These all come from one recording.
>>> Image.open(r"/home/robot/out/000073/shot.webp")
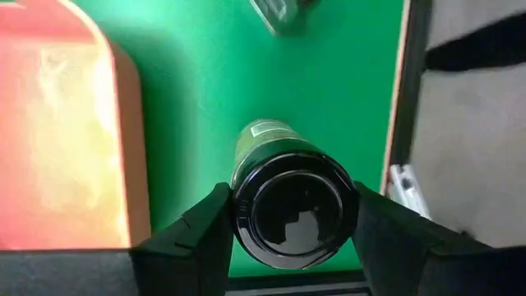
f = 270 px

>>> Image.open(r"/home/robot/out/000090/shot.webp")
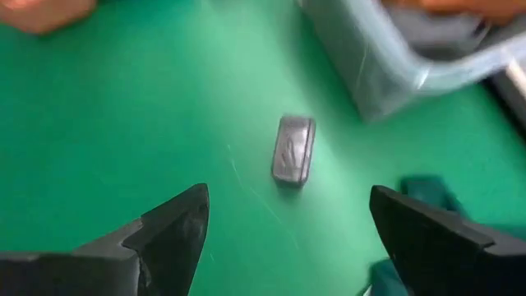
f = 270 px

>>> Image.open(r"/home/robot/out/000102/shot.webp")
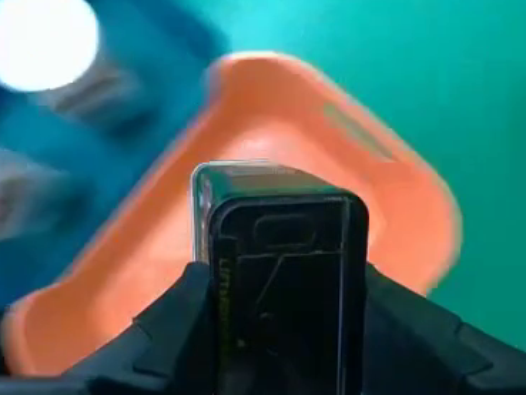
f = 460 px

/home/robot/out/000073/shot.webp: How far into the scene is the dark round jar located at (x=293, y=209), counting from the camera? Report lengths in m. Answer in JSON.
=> {"value_m": 0.084}
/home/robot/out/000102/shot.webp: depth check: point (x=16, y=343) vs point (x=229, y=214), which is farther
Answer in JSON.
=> {"value": "point (x=16, y=343)"}
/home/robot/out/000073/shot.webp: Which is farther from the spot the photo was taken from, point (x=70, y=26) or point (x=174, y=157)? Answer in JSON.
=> {"value": "point (x=174, y=157)"}
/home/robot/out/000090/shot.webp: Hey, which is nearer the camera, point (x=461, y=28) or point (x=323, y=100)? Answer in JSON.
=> {"value": "point (x=461, y=28)"}
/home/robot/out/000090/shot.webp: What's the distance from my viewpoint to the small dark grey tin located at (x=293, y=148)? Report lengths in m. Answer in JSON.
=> {"value_m": 0.225}
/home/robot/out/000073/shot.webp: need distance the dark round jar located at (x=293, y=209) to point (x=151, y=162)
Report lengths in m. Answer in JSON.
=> {"value_m": 0.173}
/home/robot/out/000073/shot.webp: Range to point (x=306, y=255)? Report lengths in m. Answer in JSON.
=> {"value_m": 0.088}
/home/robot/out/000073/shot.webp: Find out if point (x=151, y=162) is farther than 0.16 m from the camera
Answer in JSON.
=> {"value": true}
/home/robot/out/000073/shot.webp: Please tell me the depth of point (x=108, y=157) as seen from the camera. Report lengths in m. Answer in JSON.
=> {"value_m": 0.210}
